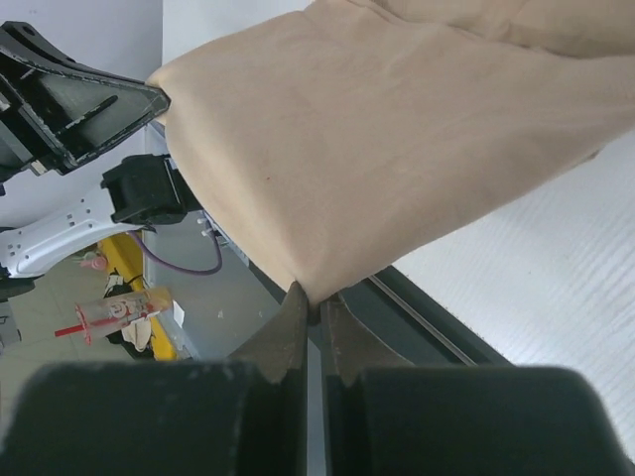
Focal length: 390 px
Please determine whether the surface at (x=468, y=297) is closer to the camera than the surface at (x=517, y=412). Answer: no
If I'm looking through this camera, how far away is the surface at (x=175, y=305) (centimetres)? Answer: 87.5
The surface at (x=79, y=38) — depth (centimetres)? Answer: 63.9
